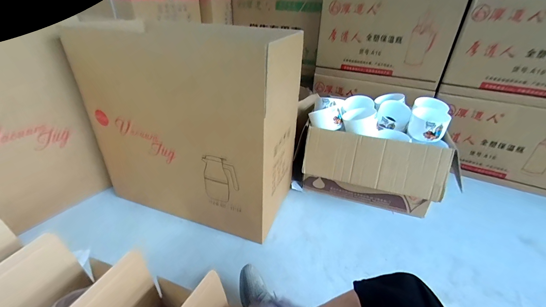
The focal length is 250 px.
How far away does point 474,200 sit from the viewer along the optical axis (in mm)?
1195

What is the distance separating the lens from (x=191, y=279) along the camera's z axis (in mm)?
967

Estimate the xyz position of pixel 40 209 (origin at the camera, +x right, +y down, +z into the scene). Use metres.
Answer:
(-0.954, 0.230, 1.039)

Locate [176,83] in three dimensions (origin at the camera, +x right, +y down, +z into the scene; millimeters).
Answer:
(-350, -253, 919)

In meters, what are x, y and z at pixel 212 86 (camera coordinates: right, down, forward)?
(-0.213, -0.237, 0.897)

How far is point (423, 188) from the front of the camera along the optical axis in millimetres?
1040

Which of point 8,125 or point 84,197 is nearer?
point 8,125

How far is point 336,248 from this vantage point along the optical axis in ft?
3.31

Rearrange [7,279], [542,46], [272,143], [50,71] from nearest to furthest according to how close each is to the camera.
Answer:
[7,279]
[272,143]
[50,71]
[542,46]

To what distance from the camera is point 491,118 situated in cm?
133.2

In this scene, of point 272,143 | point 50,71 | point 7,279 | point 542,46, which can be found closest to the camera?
point 7,279

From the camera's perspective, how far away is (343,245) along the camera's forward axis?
1.03m

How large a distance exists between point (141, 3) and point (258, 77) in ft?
2.94

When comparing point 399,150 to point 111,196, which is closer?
point 399,150

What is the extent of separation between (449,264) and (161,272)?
1.12 metres

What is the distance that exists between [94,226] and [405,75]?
1.73m

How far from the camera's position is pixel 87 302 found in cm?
41.6

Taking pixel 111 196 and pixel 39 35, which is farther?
pixel 111 196

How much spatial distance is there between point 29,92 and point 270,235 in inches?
40.97

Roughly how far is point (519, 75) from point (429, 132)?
1.896ft

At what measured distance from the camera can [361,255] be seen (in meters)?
1.00

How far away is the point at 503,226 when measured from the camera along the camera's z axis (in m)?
1.10

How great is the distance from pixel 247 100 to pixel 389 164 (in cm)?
64.6
